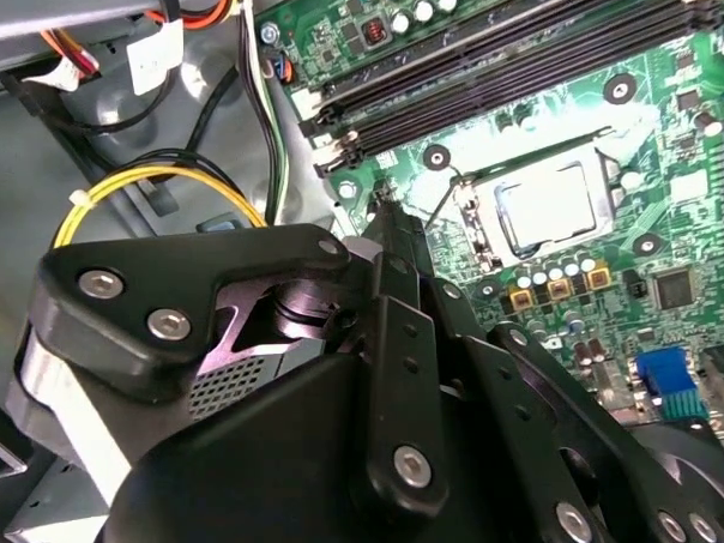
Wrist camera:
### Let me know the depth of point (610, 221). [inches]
8.3 in

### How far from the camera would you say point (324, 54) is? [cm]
18.9 cm

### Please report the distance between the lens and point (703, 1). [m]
0.155 m

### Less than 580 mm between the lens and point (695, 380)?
Yep

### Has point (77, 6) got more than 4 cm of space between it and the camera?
Yep

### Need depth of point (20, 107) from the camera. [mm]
209 mm

